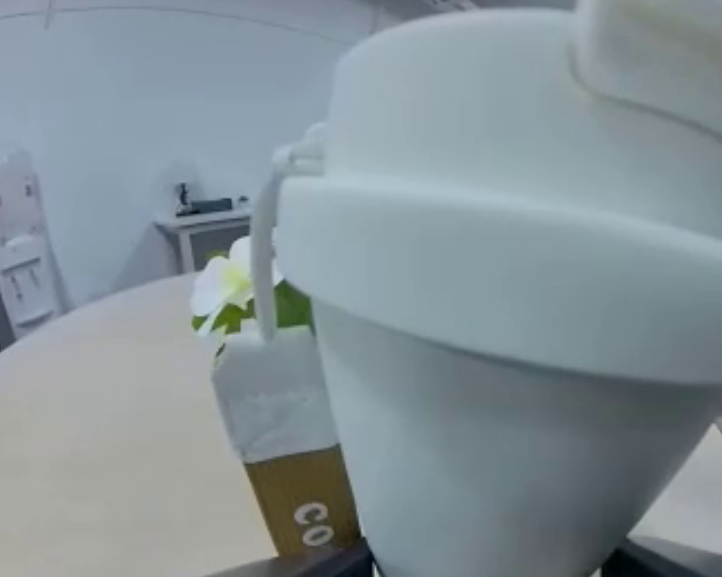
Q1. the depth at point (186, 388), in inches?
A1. 13.2 inches

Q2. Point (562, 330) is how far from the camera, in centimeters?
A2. 2.8 centimeters

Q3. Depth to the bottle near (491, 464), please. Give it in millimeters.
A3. 39 millimeters

